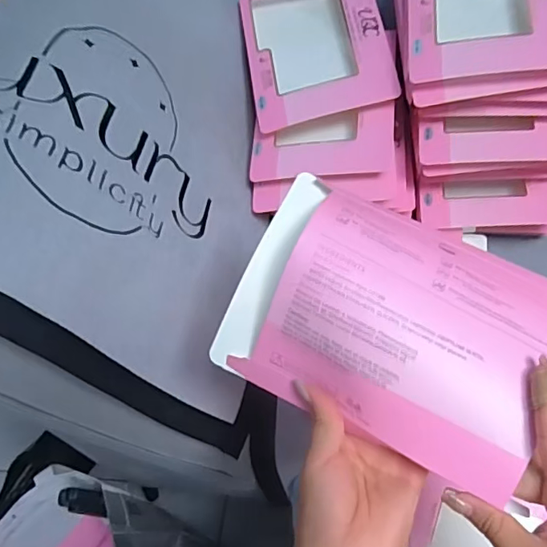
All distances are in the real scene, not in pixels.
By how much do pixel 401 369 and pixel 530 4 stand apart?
1.485ft

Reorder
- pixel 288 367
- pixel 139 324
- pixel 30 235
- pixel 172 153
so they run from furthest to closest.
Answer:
pixel 172 153
pixel 139 324
pixel 30 235
pixel 288 367

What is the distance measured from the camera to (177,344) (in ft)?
1.505

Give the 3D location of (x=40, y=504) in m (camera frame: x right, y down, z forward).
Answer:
(-0.335, 0.335, 0.724)

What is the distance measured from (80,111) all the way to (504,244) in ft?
1.639

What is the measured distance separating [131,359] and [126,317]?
0.034 metres

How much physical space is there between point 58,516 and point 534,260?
74.5 centimetres

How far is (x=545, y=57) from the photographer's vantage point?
1.682 feet

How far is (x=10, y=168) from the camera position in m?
0.375

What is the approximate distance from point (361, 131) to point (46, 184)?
33.2 cm

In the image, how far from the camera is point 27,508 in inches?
28.29

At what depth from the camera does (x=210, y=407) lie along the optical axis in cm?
47.2

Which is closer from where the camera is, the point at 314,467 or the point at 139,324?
the point at 314,467

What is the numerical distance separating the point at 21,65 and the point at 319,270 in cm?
29.9

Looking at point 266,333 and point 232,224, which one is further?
point 232,224

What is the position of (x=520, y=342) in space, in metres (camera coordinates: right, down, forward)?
(0.151, 0.042, 0.298)

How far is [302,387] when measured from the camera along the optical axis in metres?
0.320

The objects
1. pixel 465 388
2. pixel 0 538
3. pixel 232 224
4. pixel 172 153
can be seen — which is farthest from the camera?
pixel 0 538

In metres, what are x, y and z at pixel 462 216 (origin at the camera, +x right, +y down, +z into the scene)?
(0.221, -0.065, 0.589)

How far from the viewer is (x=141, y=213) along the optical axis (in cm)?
44.8

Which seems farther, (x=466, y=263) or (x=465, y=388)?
(x=466, y=263)

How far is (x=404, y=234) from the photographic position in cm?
33.4

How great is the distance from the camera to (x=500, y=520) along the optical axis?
26.8 centimetres
